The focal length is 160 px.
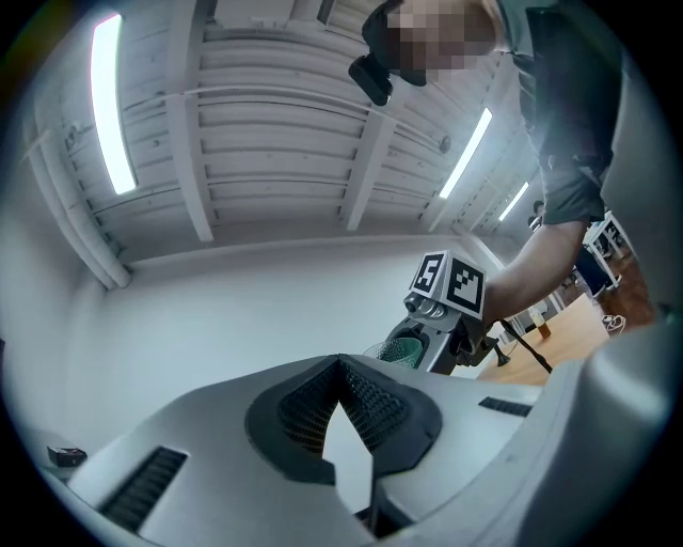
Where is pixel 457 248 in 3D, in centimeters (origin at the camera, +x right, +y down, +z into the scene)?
(223.2, -44.2, 267.0)

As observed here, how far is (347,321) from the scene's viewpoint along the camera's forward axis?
137.6 cm

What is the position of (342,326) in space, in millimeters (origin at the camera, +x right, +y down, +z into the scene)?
(14, 472, 1339)

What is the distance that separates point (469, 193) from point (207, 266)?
421.0 centimetres

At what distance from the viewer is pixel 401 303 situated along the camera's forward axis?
5.258 ft

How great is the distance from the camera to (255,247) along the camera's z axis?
144.5 cm

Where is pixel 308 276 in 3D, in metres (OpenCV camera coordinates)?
(-0.309, 0.046, 1.558)

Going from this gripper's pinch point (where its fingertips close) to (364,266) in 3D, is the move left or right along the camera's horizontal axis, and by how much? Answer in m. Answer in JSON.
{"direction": "right", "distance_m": 0.260}

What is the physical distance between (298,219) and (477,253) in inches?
131.06

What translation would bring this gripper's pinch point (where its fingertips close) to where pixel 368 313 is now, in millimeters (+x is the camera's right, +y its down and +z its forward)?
(255, 339, 1350)

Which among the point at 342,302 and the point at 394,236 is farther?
the point at 394,236

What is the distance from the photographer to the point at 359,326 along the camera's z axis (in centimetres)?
136.8

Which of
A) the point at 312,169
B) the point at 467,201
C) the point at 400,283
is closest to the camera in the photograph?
the point at 312,169

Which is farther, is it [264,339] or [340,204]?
[340,204]

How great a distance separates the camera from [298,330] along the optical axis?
123.8cm

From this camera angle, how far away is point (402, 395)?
6.1 centimetres

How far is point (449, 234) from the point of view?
2.75 metres

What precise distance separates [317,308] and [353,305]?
1.115 feet

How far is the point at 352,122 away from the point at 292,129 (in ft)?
1.76

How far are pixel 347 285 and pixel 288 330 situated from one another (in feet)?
2.28

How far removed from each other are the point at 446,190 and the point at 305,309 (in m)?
1.89

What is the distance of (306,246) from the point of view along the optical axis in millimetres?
1763

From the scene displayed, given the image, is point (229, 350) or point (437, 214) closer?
point (229, 350)

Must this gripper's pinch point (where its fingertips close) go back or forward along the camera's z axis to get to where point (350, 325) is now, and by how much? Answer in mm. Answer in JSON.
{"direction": "forward", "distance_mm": 1248}

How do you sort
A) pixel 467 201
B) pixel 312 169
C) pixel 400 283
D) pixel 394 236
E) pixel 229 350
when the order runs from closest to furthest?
pixel 229 350 < pixel 312 169 < pixel 400 283 < pixel 394 236 < pixel 467 201

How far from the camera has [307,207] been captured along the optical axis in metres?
1.71

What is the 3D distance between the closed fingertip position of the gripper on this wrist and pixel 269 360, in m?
1.23
